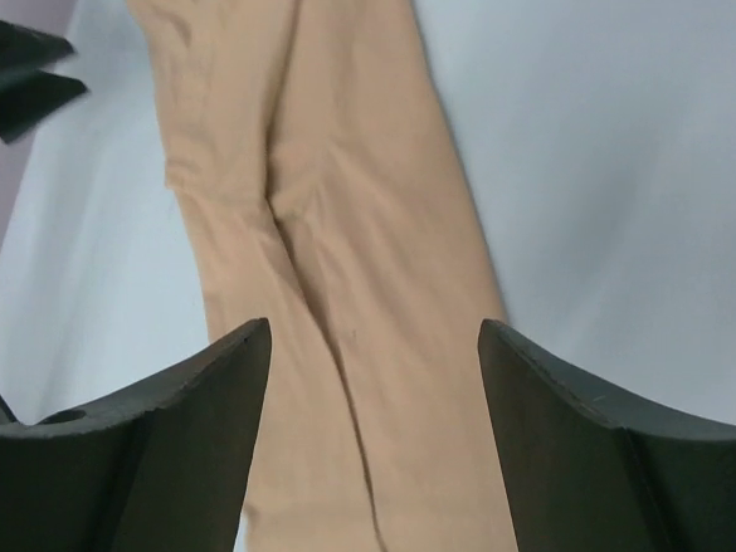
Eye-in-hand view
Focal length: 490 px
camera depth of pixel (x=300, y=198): 36 centimeters
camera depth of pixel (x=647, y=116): 26 centimeters
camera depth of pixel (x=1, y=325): 58 centimeters
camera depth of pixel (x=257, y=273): 38 centimeters
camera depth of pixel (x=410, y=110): 32 centimeters
